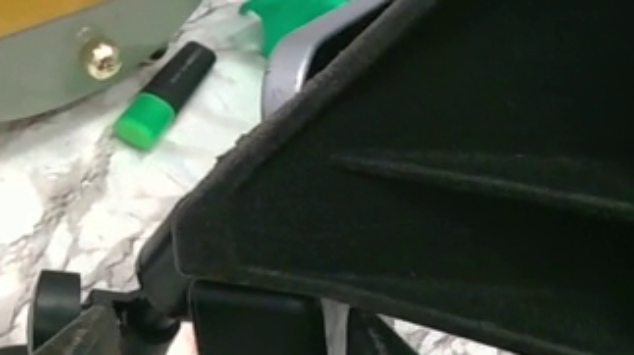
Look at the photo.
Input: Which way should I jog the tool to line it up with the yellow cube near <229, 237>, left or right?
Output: Yellow cube not visible.
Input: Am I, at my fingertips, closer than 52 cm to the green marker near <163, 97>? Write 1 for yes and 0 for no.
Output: 1
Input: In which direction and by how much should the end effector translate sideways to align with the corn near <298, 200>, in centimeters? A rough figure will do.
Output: No corn in this image.
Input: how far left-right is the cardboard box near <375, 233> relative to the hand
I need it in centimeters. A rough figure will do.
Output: Can't see any cardboard box.
